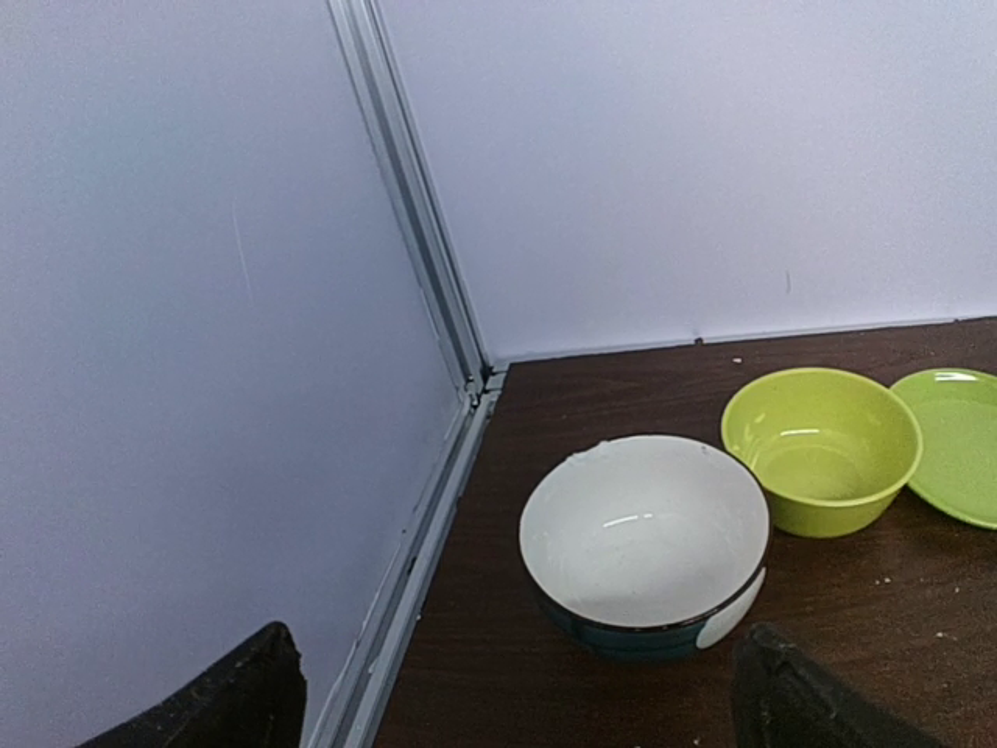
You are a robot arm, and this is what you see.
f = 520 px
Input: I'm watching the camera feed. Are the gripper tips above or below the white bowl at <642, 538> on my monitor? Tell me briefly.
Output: The gripper tips appear below the white bowl at <642, 538> in the photo.
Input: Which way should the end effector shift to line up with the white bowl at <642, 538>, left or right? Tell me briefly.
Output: Right!
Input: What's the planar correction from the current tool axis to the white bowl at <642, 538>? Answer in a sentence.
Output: It's 2.6 inches right and 3.6 inches down in the gripper's frame.
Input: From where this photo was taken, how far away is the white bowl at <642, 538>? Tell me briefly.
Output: Roughly 10.3 inches from the viewpoint.
